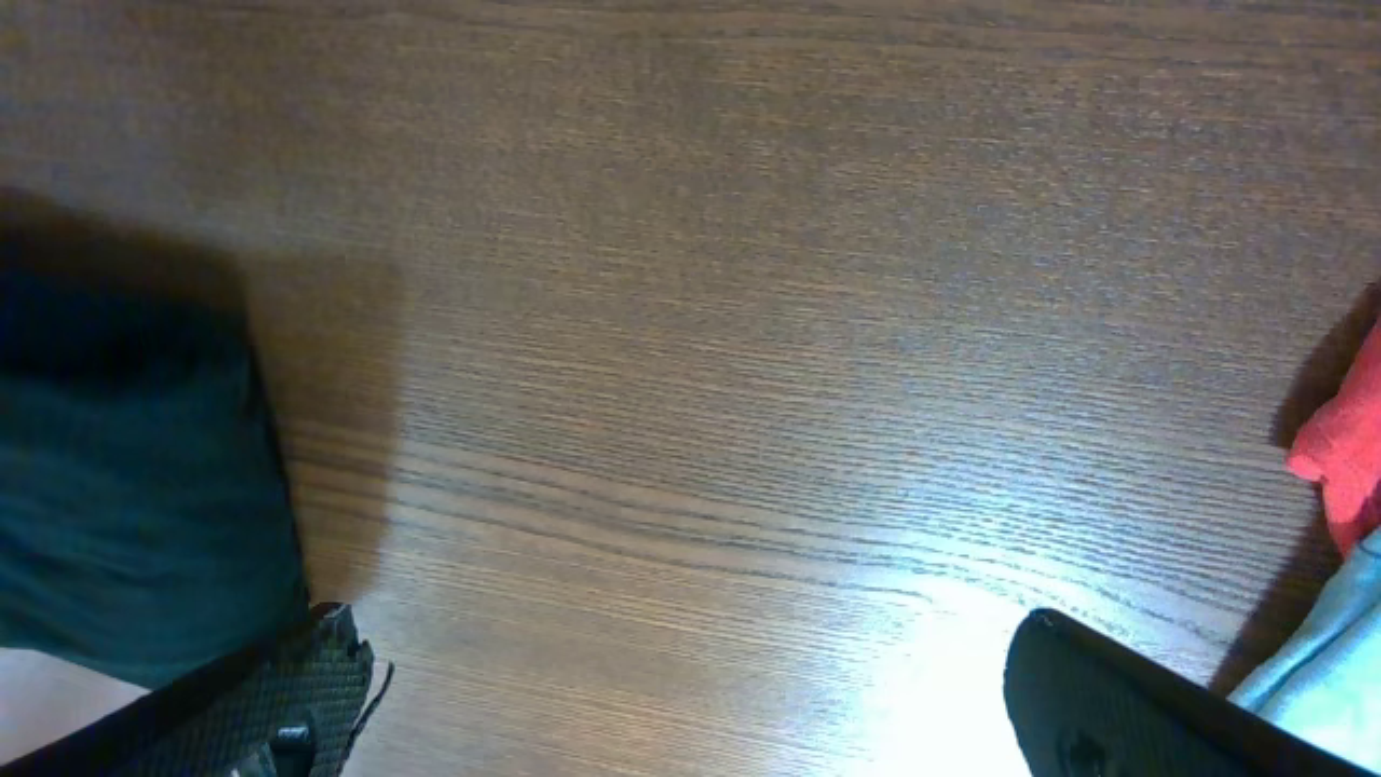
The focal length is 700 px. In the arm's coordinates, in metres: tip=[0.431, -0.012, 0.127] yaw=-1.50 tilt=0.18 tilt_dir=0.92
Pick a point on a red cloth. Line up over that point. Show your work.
Red cloth: at (1334, 454)
Spot straight below the gripper: (744, 369)
Offset right in the image: about 0.166 m
Offset up in the image: about -0.013 m
Image right, in the arm's axes = (cos(yaw), sin(yaw)) = (cos(-1.50), sin(-1.50)) = (0.071, -0.997)
Image up, in the arm's axes = (-sin(yaw), cos(yaw)) = (0.997, 0.071)
Move = offset right * image right + offset up * image up = 0.166 * (0.071, -0.997) + (-0.013) * (0.997, 0.071) = (-0.001, -0.166) m
New position = tip + move = (0.431, -0.012) + (-0.001, -0.166) = (0.430, -0.178) m
Length of the move = sqrt((-0.001)^2 + (-0.166)^2) = 0.166 m
Lined up already (within 0.02 m)? 0.166 >= 0.02, so no
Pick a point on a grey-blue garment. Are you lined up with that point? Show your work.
Grey-blue garment: at (1310, 689)
Spot straight below the gripper: (744, 369)
Offset right in the image: about 0.176 m
Offset up in the image: about -0.089 m
Image right, in the arm's axes = (cos(yaw), sin(yaw)) = (cos(-1.50), sin(-1.50)) = (0.071, -0.997)
Image up, in the arm's axes = (-sin(yaw), cos(yaw)) = (0.997, 0.071)
Move = offset right * image right + offset up * image up = 0.176 * (0.071, -0.997) + (-0.089) * (0.997, 0.071) = (-0.076, -0.182) m
New position = tip + move = (0.431, -0.012) + (-0.076, -0.182) = (0.355, -0.194) m
Length of the move = sqrt((-0.076)^2 + (-0.182)^2) = 0.197 m
Lined up (within 0.02 m)? 0.197 >= 0.02, so no
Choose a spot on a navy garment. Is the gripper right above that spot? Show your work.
Navy garment: at (152, 560)
Spot straight below the gripper: (744, 369)
Offset right in the image: about -0.189 m
Offset up in the image: about -0.063 m
Image right, in the arm's axes = (cos(yaw), sin(yaw)) = (cos(-1.50), sin(-1.50)) = (0.071, -0.997)
Image up, in the arm's axes = (-sin(yaw), cos(yaw)) = (0.997, 0.071)
Move = offset right * image right + offset up * image up = -0.189 * (0.071, -0.997) + (-0.063) * (0.997, 0.071) = (-0.076, 0.184) m
New position = tip + move = (0.431, -0.012) + (-0.076, 0.184) = (0.355, 0.172) m
Length of the move = sqrt((-0.076)^2 + 0.184^2) = 0.199 m
Lined up (within 0.02 m)? 0.199 >= 0.02, so no
